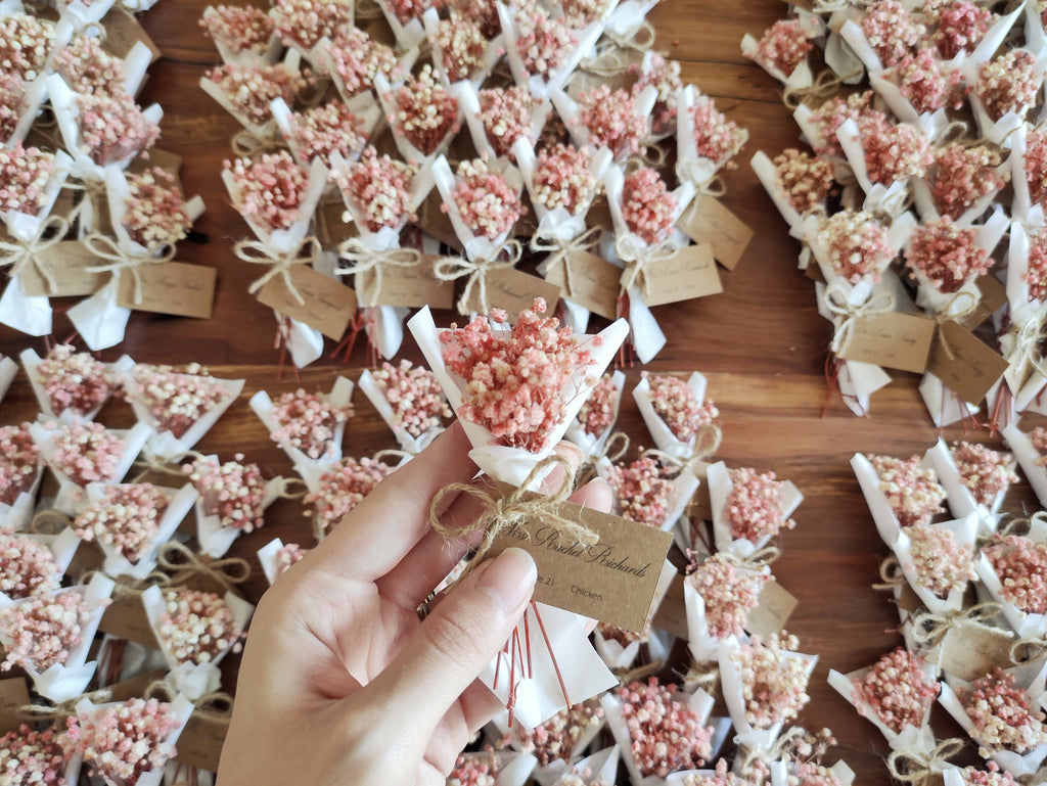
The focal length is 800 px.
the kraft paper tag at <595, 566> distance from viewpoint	8 in.
